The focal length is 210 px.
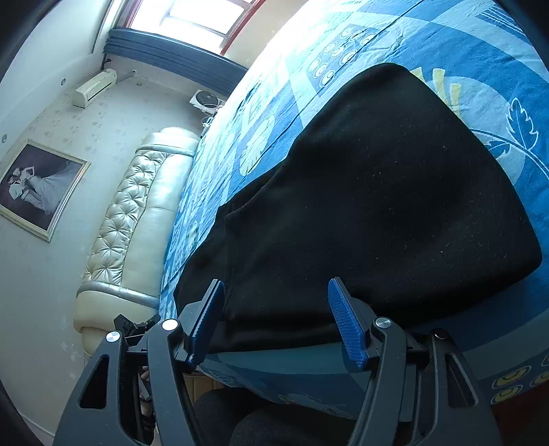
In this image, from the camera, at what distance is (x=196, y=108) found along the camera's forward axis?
7.972 feet

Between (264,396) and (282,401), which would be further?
(264,396)

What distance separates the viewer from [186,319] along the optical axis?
8.4cm

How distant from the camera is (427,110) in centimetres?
7.4

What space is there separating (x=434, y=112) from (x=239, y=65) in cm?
311.5

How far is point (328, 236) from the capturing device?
0.420 feet

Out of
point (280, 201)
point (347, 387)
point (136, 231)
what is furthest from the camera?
point (136, 231)

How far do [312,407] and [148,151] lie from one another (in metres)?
1.949

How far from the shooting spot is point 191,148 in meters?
1.654

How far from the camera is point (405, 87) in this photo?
86 mm

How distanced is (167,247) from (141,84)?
2.726 meters

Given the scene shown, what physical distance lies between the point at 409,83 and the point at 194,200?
918 millimetres

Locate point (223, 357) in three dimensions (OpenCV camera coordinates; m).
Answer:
(-0.073, 0.176, 0.245)

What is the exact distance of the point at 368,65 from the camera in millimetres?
163

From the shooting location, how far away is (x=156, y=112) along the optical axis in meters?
2.016

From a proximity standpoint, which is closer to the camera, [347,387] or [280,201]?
[347,387]

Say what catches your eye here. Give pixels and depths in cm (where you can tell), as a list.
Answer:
- pants (377,206): 10.0 cm
- air conditioner (94,87)
- tufted headboard (137,213): 120.5 cm
- bedspread (480,51)

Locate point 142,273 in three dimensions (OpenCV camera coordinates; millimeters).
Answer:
(-778, 252, 1020)
